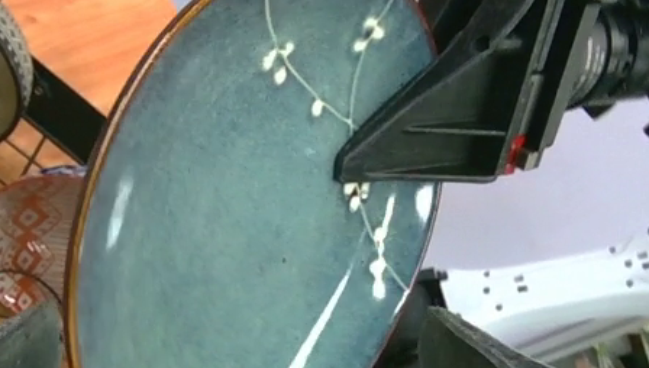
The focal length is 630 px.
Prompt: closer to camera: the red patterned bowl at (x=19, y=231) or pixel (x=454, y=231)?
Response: The red patterned bowl at (x=19, y=231) is closer to the camera.

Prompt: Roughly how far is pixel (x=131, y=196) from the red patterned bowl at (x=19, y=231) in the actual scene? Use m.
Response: They're about 0.244 m apart.

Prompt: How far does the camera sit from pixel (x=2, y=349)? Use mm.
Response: I'd estimate 102 mm.

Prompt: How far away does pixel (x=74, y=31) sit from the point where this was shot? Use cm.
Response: Roughly 59.4 cm.

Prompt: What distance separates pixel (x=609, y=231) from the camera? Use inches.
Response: Around 33.4 in.

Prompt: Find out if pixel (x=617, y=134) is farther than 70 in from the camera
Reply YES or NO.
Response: NO

